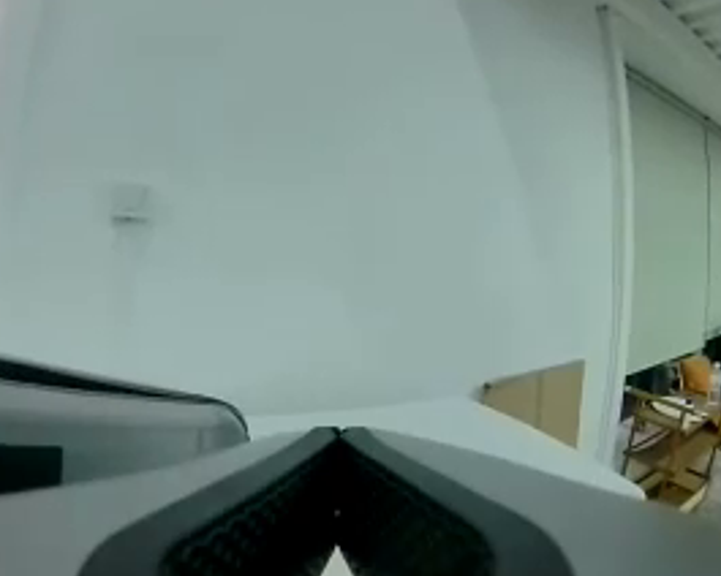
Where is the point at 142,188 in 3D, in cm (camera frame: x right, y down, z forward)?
(-49.0, -21.5, 83.7)

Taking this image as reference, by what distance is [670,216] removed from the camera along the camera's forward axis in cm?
216.8

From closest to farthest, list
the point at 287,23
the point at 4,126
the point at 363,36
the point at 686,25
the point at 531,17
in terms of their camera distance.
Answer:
the point at 4,126
the point at 287,23
the point at 363,36
the point at 531,17
the point at 686,25

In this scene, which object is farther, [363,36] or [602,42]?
[602,42]

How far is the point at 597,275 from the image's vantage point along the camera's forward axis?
1.57 m

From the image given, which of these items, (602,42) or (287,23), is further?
(602,42)

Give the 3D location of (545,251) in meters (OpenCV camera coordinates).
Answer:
(0.668, -0.122, 1.411)

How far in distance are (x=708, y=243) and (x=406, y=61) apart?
2762mm

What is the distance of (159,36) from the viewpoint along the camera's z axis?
80.0cm

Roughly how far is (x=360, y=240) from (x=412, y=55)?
0.58 metres

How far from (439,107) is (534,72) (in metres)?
0.50

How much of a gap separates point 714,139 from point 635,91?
49.99 inches

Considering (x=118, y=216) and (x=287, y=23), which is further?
(x=287, y=23)

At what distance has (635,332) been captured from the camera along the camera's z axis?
2072 millimetres

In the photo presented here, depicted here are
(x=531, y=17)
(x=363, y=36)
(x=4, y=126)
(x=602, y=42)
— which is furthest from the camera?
(x=602, y=42)

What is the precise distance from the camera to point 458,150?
3.922ft

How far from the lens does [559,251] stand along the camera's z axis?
144.6 cm

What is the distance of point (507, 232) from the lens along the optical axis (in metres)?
1.32

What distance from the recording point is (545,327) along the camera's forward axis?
56.85 inches

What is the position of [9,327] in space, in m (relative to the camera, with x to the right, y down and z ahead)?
(-0.767, 0.108, 0.743)

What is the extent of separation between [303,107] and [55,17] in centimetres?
64.7

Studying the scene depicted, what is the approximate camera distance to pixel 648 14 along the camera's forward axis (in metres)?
1.52

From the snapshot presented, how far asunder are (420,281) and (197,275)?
2.005ft
